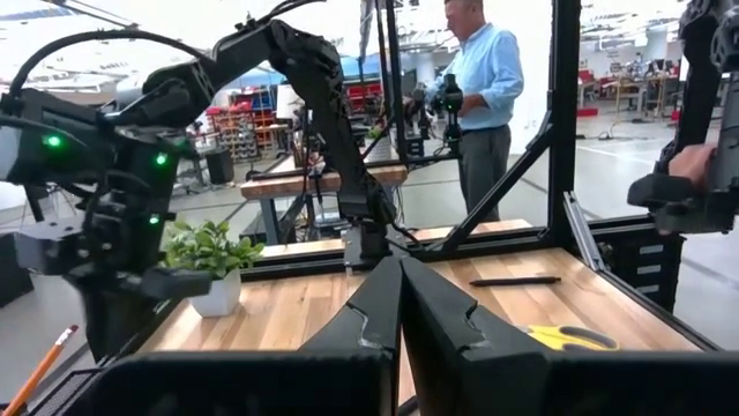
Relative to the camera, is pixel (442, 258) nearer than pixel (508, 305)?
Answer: no
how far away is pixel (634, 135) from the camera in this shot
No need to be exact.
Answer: 457 centimetres
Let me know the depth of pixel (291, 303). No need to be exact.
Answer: 64 centimetres
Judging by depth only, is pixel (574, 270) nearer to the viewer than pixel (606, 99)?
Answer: yes
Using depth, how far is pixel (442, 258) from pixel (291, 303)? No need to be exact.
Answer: 30 centimetres
